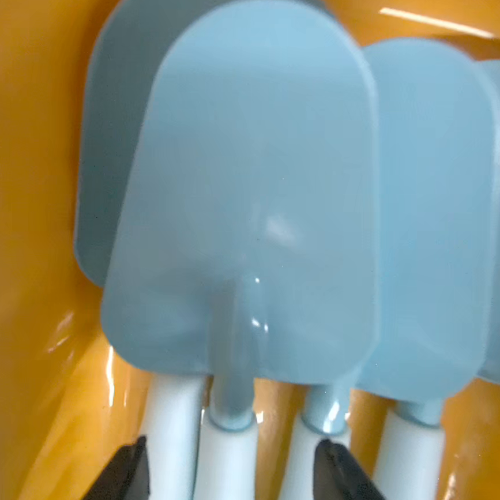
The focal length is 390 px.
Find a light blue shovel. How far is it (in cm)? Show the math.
Pixel: (242, 293)
Edges: (102, 303), (376, 303)
Size in pixels = 376 - 102 = 274 px
Real size ≈ 6.4 cm
Distance = focal length × real size / size in pixels = 390 × 6.4 / 274 = 9.1 cm
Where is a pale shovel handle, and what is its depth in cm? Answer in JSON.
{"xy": [173, 403], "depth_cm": 11.0}
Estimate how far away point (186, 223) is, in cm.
8.4
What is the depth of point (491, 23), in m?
0.098
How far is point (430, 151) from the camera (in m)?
0.082
